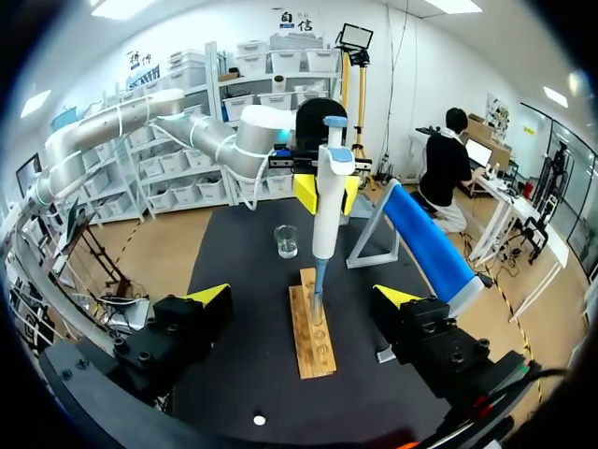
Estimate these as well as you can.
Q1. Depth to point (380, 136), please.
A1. 2363 mm

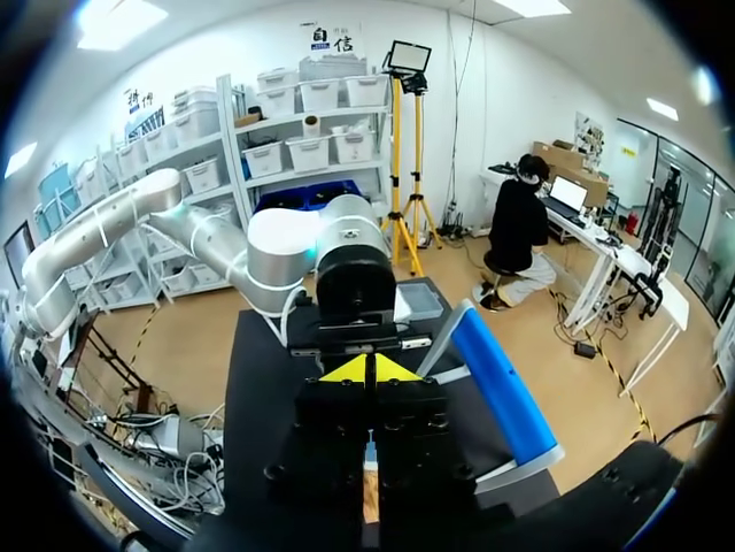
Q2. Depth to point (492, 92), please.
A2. 1920 mm

